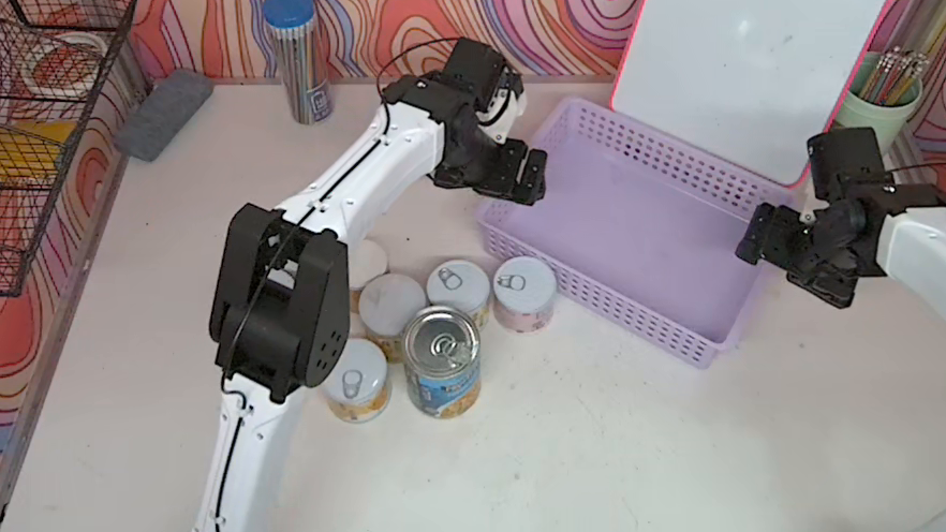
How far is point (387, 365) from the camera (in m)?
0.87
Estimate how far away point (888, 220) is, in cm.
63.6
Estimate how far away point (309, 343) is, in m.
0.58
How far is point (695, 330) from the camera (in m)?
0.87
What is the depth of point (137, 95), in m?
1.24
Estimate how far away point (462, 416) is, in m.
0.89
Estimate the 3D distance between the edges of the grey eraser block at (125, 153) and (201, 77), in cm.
15.8
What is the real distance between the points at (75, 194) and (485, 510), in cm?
69.7
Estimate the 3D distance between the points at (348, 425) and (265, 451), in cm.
28.6
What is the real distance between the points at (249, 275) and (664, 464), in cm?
53.0
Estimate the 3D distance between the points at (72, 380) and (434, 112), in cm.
59.6
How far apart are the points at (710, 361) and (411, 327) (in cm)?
35.8
